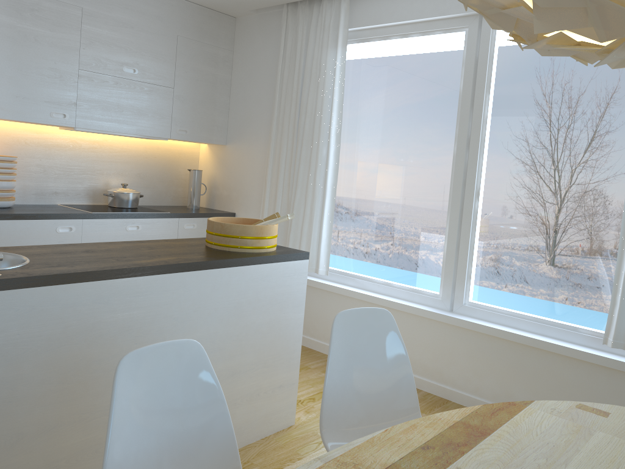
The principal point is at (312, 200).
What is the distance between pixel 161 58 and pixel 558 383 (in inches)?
143

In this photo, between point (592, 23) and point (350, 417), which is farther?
point (350, 417)

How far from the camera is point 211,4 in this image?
454 centimetres

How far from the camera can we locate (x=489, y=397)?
329 cm

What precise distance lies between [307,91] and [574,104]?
1.92 meters

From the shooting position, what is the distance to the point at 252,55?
473 centimetres

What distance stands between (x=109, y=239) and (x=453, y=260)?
2448 millimetres

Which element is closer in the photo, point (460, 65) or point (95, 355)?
point (95, 355)

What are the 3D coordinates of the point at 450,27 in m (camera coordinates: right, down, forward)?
(0.91, -1.14, 3.56)

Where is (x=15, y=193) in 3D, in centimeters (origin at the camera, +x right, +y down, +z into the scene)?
(-220, -5, 400)

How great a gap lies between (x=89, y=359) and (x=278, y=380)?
3.57 feet

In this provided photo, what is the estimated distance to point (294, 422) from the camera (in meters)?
2.94

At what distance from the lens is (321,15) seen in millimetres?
4128

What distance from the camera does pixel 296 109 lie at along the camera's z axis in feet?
14.0

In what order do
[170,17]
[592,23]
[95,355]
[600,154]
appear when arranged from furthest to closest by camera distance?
[170,17] → [600,154] → [95,355] → [592,23]

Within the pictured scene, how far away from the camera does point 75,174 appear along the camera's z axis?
432cm

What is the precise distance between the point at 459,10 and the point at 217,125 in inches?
91.8

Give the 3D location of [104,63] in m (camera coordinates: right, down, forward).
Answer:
(-1.54, -1.02, 4.00)

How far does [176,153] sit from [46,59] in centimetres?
152

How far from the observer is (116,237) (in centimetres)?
401

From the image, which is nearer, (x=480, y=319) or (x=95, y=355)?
(x=95, y=355)

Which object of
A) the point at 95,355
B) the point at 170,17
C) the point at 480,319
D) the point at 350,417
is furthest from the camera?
the point at 170,17

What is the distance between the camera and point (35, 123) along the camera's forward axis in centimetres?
382
